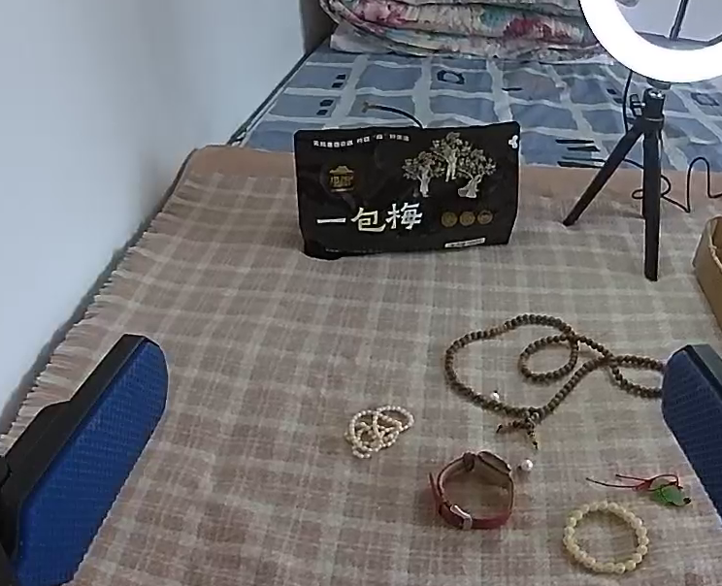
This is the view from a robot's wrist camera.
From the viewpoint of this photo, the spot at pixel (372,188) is 615 millimeters away.
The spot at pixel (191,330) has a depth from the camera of 554 millimeters.
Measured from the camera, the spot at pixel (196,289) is 604 millimeters away.
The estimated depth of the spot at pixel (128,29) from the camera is 584 millimeters.
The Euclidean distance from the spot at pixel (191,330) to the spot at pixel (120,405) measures 470 millimeters.
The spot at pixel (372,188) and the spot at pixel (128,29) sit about 327 millimeters from each other.
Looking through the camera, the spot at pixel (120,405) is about 99 millimeters away.
